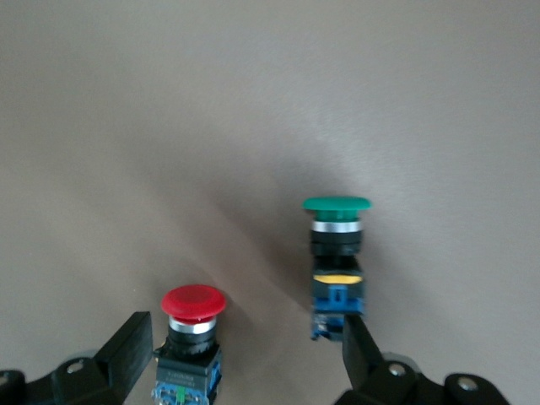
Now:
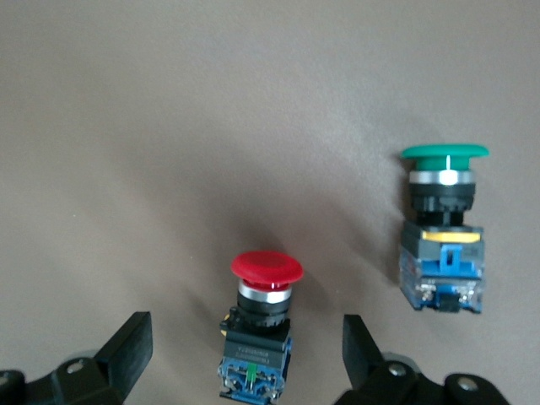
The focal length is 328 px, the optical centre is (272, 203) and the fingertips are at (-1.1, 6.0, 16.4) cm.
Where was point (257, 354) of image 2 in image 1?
[184, 378]
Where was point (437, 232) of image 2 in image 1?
[326, 274]
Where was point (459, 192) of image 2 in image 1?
[347, 240]
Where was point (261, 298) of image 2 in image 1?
[187, 330]
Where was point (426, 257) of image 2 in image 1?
[318, 295]
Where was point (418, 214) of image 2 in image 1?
[315, 257]
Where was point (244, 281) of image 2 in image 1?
[172, 316]
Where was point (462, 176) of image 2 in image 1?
[350, 226]
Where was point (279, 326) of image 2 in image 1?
[204, 353]
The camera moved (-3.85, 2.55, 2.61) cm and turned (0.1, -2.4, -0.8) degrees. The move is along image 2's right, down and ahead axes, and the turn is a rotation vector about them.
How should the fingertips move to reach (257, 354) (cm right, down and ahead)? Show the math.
Match in image 1: (184, 378)
Lens distortion: small
Corrected for the turn = (184, 378) rotated by (-0.1, 2.4, 0.8) degrees = (196, 376)
Parallax in x = 196 − 257 = -61 px
Pixels from centre = 196 − 272 = -76 px
Depth = (focal length × move right − pixels from centre × move ahead) / parallax = (328 × (-3.85) − (-76) × 2.61) / (-61) = (-1262.8 − (-198.36)) / (-61) = -1064.44 / (-61) = 17.4 cm
Right of the camera = (x − centre x) × depth / focal length = (257 − 272) × 17.4 / 328 = -0.8 cm
Down from the camera = (y − centre y) × depth / focal length = (354 − 203) × 17.4 / 328 = 8.0 cm
From the fingertips = (right, down, depth) − fingertips = (-0.8, 8.0, 17.4) − (-1.1, 6.0, 16.4) = (0.3, 2.0, 1.0) cm
Between the fingers? no
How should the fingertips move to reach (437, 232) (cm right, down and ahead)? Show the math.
Match in image 1: (326, 274)
Lens distortion: small
Corrected for the turn = (326, 274) rotated by (-0.1, 2.4, 0.8) degrees = (339, 276)
Parallax in x = 339 − 437 = -98 px
Pixels from centre = 339 − 272 = 67 px
Depth = (focal length × move right − pixels from centre × move ahead) / parallax = (328 × (-3.85) − 67 × 2.61) / (-98) = (-1262.8 − 174.87) / (-98) = -1437.67 / (-98) = 14.7 cm
Right of the camera = (x − centre x) × depth / focal length = (437 − 272) × 14.7 / 328 = 7.4 cm
Down from the camera = (y − centre y) × depth / focal length = (232 − 203) × 14.7 / 328 = 1.3 cm
From the fingertips = (right, down, depth) − fingertips = (7.4, 1.3, 14.7) − (-1.1, 6.0, 16.4) = (8.5, -4.7, -1.7) cm
Between the fingers? no
